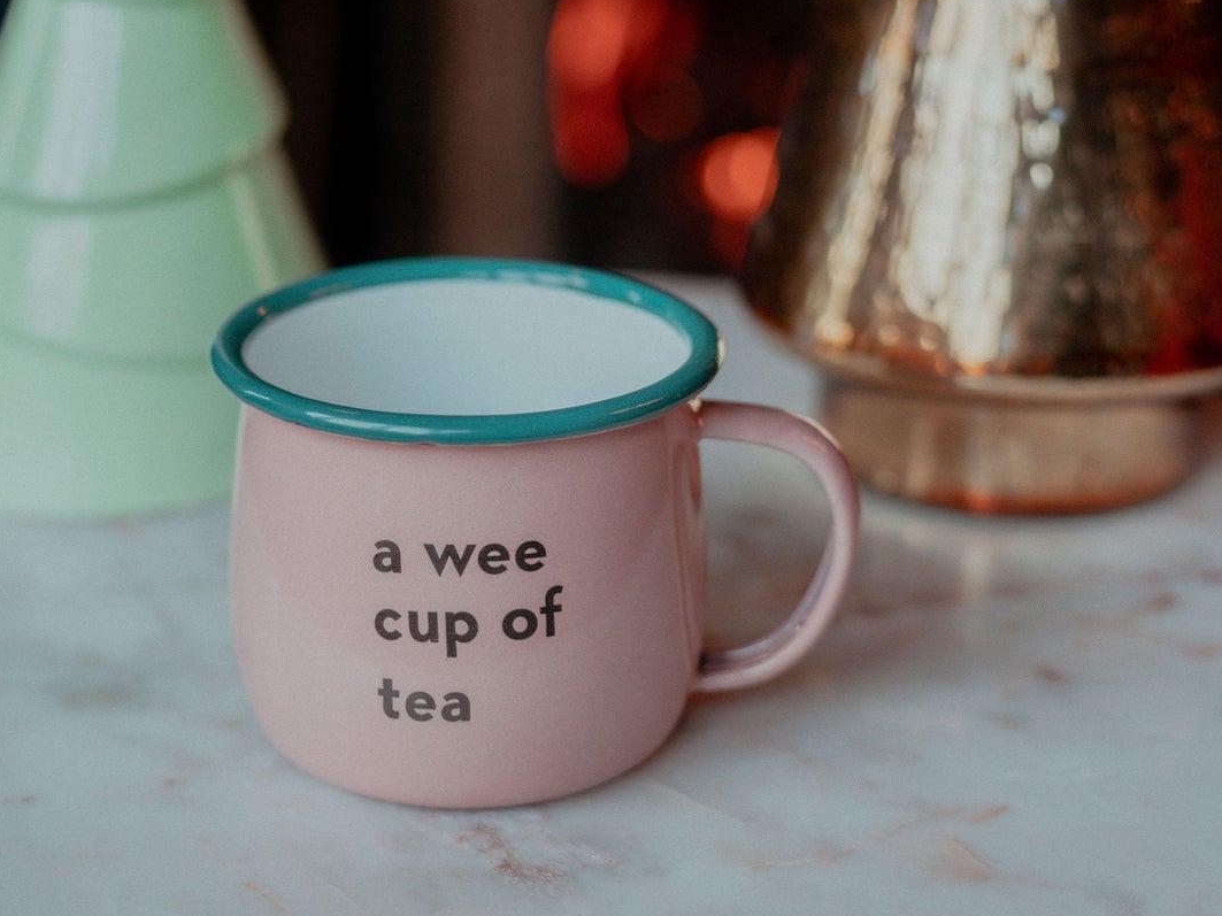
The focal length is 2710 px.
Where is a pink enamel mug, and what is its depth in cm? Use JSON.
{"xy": [490, 525], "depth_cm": 46.4}
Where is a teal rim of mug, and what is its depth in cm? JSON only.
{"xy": [473, 420], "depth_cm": 45.8}
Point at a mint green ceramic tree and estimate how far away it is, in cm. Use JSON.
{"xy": [110, 183], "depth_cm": 59.3}
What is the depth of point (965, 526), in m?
0.589
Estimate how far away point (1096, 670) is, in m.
0.530
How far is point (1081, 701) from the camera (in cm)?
51.8
